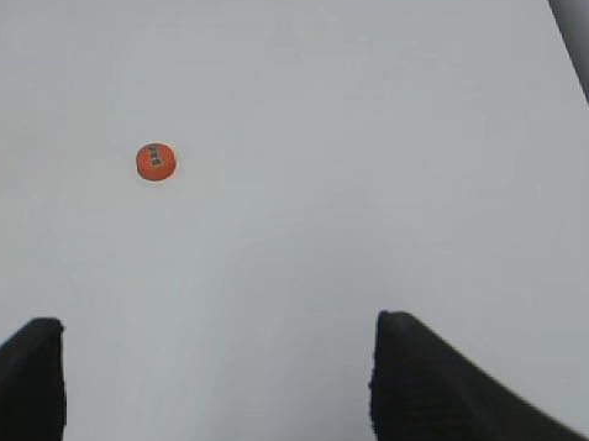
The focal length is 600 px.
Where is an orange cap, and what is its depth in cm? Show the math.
Position in the image: (154, 158)
Edge pixels: (137, 162), (175, 162)
Size in pixels = 175 - 137 = 38 px
Physical size: about 2.9 cm
Distance = focal length * physical size / size in pixels = 600 * 2.9 / 38 = 45.8 cm
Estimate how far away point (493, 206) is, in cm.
43.9
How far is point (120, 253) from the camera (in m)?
0.423
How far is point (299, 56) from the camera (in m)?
0.540
